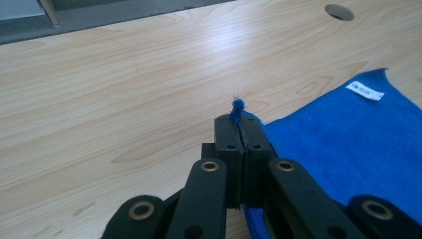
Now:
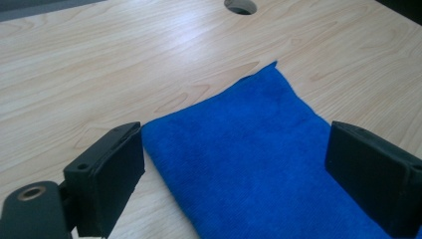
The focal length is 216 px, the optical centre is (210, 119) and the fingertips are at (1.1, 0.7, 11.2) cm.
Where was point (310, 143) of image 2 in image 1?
out of view
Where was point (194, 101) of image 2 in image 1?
[323, 88]
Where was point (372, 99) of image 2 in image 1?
out of view
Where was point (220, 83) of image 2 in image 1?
[340, 75]
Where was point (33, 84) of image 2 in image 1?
[199, 62]
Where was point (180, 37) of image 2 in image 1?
[297, 35]
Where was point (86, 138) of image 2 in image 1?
[250, 107]
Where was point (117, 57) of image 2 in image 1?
[254, 47]
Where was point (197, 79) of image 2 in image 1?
[321, 70]
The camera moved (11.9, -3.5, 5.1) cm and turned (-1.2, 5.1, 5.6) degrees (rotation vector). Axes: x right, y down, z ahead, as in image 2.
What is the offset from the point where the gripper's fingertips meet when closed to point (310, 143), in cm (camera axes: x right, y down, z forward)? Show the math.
Match in image 1: out of view, so can't triangulate
Depth ≈ 19.1 cm
Right of the camera = (x - centre x) × depth / focal length = (310 - 210) × 19.1 / 216 = 8.8 cm
Down from the camera = (y - centre y) × depth / focal length = (143 - 119) × 19.1 / 216 = 2.1 cm
From the fingertips = (right, down, depth) - fingertips = (8.8, 2.1, 19.1) - (1.1, 0.7, 11.2) = (7.7, 1.4, 7.9) cm
Between the fingers? no
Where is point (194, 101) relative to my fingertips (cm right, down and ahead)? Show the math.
Match in image 1: (323, 88)
Lens distortion: small
With the camera's turn undone = (323, 88) rotated by (1.2, -5.1, -5.6) degrees = (296, 75)
Parallax in x = 296 - 194 = 102 px
Pixels from centre = 296 - 210 = 86 px
Depth = (focal length × move right - pixels from centre × move ahead) / parallax = (216 × 11.9 - 86 × 5.1) / 102 = (2570.4 - 438.6) / 102 = 2131.8 / 102 = 20.9 cm
Right of the camera = (x - centre x) × depth / focal length = (194 - 210) × 20.9 / 216 = -1.5 cm
Down from the camera = (y - centre y) × depth / focal length = (101 - 119) × 20.9 / 216 = -1.7 cm
From the fingertips = (right, down, depth) - fingertips = (-1.5, -1.7, 20.9) - (1.1, 0.7, 11.2) = (-2.6, -2.4, 9.7) cm
Between the fingers? no
